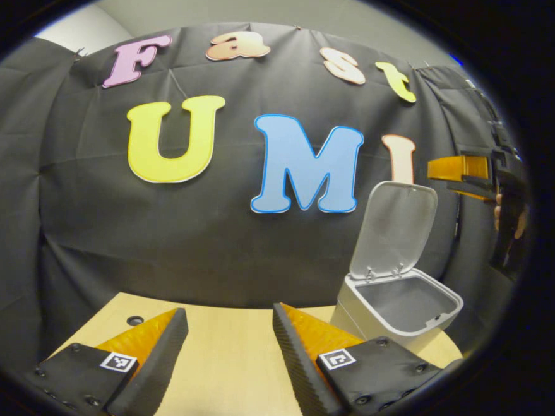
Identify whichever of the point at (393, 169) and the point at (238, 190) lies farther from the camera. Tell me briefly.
Looks like the point at (393, 169).
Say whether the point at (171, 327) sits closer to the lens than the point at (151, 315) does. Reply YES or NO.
YES
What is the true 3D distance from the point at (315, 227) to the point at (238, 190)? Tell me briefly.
Around 27.5 centimetres.
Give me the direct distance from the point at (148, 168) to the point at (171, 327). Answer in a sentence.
I'd say 58.8 centimetres.
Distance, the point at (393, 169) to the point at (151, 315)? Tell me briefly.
About 104.1 centimetres.
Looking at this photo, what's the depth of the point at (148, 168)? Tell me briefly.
51.7 centimetres from the camera.
